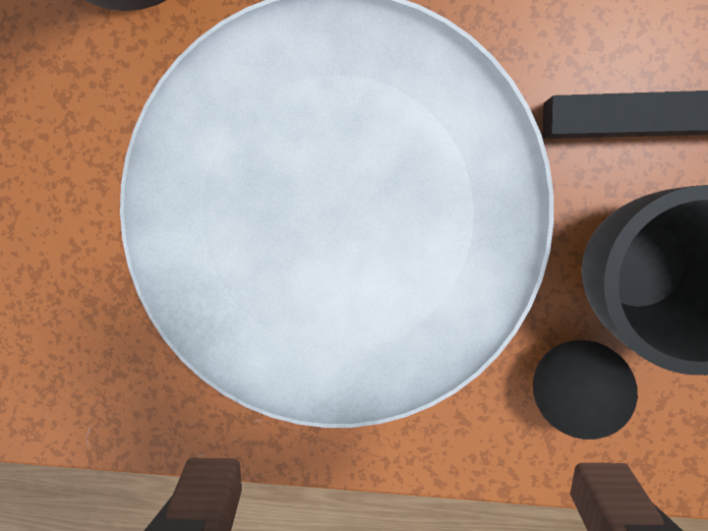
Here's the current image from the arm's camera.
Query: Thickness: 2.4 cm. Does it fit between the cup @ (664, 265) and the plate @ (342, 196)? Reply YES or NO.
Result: NO
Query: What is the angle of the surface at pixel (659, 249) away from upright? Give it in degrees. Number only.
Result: 90
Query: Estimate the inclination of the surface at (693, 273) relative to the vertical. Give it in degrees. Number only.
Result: 24
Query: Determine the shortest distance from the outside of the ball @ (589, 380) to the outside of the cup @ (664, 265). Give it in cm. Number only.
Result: 0.7
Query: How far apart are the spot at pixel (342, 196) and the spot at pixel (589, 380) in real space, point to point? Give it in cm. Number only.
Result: 12.6
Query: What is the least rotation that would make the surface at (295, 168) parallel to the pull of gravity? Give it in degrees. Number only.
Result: 90
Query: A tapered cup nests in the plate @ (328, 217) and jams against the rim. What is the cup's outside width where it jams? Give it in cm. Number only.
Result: 17.8
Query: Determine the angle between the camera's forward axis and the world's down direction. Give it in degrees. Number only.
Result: 9
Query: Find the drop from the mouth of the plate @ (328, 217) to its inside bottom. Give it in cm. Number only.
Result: 1.9
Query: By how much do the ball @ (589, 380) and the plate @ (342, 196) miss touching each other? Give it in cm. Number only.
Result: 1.6
